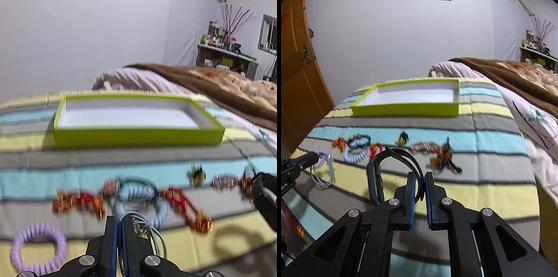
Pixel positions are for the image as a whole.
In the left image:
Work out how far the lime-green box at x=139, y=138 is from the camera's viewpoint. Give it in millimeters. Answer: 293
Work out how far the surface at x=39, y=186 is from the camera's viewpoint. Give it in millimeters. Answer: 203
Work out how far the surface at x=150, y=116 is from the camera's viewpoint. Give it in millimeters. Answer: 399
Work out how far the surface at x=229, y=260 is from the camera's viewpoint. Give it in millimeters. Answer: 149
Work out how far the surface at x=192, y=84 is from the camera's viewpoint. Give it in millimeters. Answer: 766
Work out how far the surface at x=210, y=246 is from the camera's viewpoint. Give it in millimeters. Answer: 163
